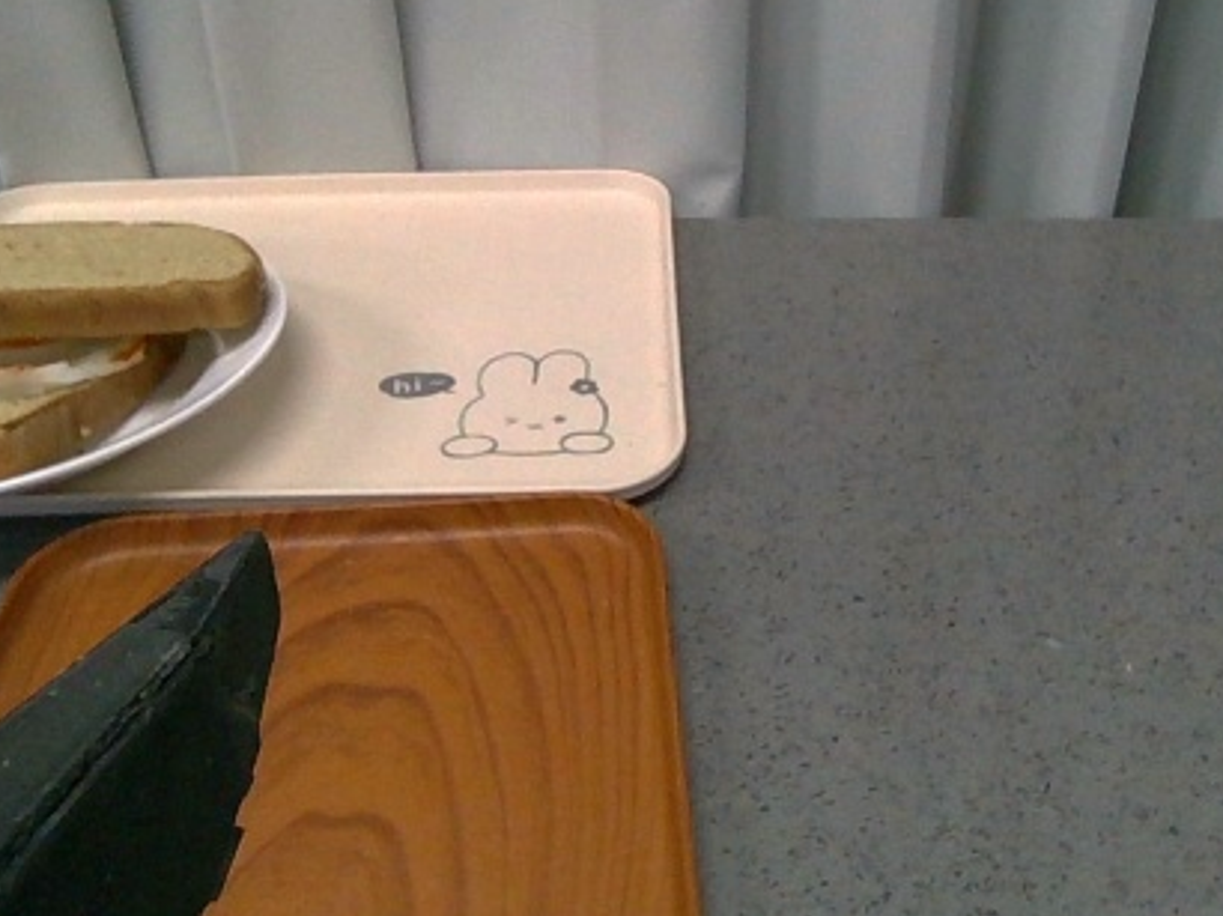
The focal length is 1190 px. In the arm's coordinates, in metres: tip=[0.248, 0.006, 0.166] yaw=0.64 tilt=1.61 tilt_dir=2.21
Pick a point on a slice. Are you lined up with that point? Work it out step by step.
Slice: pixel (43, 278)
Going straight down, the gripper lands: below the picture
Error right in the picture ≈ -0.248 m
Error up in the picture ≈ 0.330 m
Picture right, in the arm's axes = (cos(yaw), sin(yaw)) = (cos(0.64), sin(0.64)) = (0.802, 0.597)
Picture up, in the arm's axes = (-sin(yaw), cos(yaw)) = (-0.597, 0.802)
Move = error right × picture right + error up × picture up = -0.248 × (0.802, 0.597) + 0.330 × (-0.597, 0.802) = (-0.396, 0.117) m
Goal = tip + move = (0.248, 0.006) + (-0.396, 0.117) = (-0.148, 0.123) m
Length of the move = √((-0.396)² + 0.117²) = 0.413 m
Lined up (within 0.02 m)? 0.413 ≥ 0.02, so no
